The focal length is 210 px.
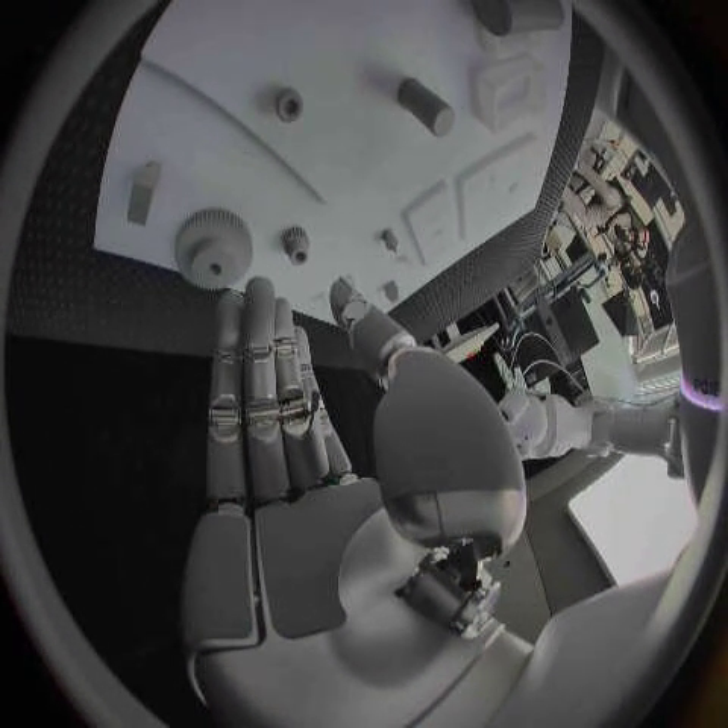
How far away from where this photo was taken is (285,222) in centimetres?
14.2

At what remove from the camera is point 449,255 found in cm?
28.0

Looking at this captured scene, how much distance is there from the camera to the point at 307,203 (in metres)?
0.137

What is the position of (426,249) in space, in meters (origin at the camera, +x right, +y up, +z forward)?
(0.088, 0.117, 0.237)

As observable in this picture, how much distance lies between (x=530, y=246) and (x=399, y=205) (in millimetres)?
419

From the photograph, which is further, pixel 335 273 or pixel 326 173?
pixel 335 273

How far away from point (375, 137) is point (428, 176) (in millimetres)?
74

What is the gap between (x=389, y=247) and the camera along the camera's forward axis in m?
0.198

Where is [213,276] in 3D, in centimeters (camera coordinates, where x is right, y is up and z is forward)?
(-10.8, 5.2, 12.3)

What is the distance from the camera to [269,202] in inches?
4.77

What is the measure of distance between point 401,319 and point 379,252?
22.2 cm

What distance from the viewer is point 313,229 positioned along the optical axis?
160 millimetres

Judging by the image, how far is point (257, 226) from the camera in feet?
0.436

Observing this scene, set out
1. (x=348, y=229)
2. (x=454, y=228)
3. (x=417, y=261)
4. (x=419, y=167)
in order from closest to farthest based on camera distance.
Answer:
(x=419, y=167) < (x=348, y=229) < (x=454, y=228) < (x=417, y=261)

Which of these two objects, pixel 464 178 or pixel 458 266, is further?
pixel 458 266

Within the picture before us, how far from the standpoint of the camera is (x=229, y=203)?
10.7 centimetres

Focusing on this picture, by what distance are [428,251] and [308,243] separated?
16.1 cm

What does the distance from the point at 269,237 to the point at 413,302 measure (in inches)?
11.93

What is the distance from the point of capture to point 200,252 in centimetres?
10.5

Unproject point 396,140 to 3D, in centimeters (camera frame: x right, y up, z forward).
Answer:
(2.7, 12.5, 10.8)

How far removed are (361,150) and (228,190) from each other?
0.091 m

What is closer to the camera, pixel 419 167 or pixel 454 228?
pixel 419 167

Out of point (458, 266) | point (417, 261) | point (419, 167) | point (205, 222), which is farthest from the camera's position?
point (458, 266)
